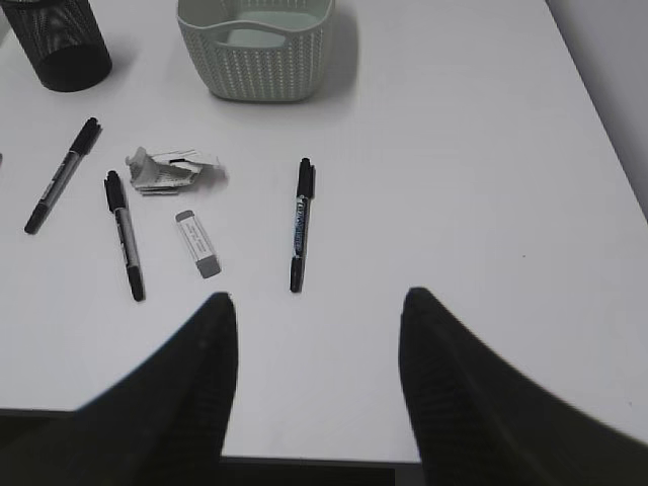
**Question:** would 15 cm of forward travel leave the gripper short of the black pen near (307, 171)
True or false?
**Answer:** true

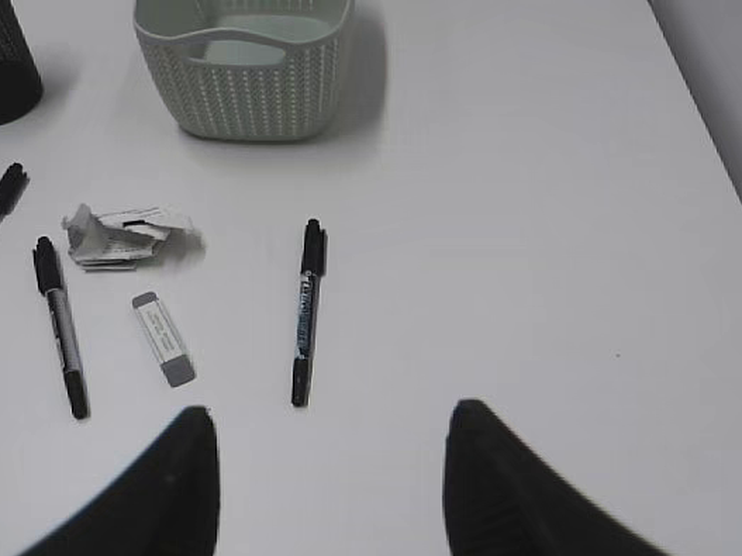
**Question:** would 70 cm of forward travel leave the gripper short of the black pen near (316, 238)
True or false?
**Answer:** false

